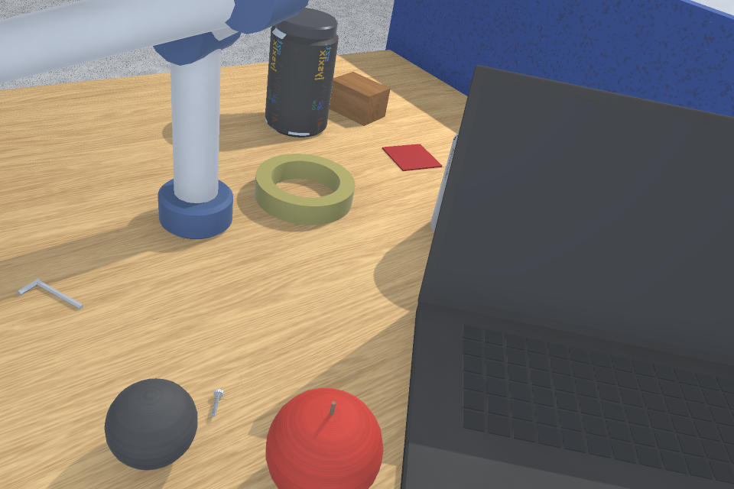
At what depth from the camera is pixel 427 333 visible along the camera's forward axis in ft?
1.732

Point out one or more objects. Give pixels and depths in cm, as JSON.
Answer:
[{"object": "tile", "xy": [411, 157], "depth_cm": 80.1}, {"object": "jar", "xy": [301, 73], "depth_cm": 74.2}]

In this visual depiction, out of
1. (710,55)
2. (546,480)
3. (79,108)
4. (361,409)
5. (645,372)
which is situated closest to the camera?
(361,409)

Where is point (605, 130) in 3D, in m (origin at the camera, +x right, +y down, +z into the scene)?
(0.192, -0.092, 0.494)

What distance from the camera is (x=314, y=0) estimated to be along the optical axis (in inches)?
148.00

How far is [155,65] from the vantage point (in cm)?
262.2

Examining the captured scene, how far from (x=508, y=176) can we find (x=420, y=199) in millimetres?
220

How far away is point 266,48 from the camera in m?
2.987

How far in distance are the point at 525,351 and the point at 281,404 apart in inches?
8.45

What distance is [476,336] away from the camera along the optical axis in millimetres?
533

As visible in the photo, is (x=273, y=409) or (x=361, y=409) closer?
(x=361, y=409)

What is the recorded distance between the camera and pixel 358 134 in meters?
0.836

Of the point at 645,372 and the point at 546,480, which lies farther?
the point at 645,372

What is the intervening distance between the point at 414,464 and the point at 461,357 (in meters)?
0.115

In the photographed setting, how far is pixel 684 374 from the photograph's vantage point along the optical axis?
538mm

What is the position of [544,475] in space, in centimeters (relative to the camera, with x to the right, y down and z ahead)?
(12.4, 16.3, 43.2)

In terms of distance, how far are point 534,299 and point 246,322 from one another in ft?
0.833

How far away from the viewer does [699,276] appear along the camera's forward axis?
53.1cm
